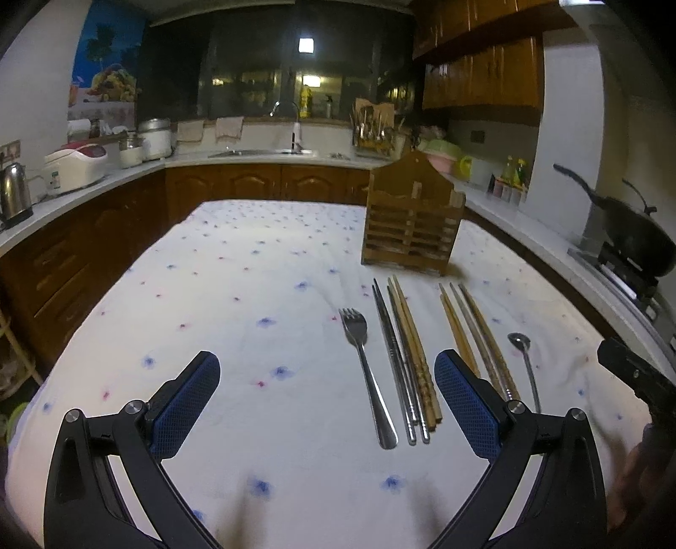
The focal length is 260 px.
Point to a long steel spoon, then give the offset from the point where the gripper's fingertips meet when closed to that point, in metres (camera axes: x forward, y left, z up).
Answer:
(526,363), offset (0.095, -0.235, -0.066)

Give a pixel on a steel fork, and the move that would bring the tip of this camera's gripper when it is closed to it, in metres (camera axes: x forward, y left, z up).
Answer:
[366,368], offset (0.096, -0.037, -0.048)

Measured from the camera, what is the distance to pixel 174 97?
1.504 metres

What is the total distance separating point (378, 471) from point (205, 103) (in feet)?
7.619

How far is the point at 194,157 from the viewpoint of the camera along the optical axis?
131.3 centimetres

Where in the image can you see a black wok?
[634, 237]

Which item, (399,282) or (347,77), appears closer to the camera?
(399,282)

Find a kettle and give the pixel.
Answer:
[13,197]

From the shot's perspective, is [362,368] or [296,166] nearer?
[362,368]

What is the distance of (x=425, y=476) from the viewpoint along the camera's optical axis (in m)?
0.135

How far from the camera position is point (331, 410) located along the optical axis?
18.5 cm

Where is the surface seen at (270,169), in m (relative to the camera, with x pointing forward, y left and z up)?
(1.266, 0.288, 0.564)

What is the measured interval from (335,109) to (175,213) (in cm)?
130.3

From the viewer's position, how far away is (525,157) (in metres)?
0.967

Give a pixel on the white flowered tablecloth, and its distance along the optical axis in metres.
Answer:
[237, 296], 0.300 metres

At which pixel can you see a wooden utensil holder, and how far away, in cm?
(412,220), 35.6 cm

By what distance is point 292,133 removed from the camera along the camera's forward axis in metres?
1.548

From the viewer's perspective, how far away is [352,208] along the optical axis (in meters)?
0.661

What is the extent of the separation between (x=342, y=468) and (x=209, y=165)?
4.761 ft

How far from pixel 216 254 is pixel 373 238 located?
243mm

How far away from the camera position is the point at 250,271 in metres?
0.351

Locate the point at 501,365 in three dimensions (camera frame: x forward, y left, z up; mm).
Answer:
(226, -193, -96)

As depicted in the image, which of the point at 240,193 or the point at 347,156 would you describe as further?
the point at 347,156
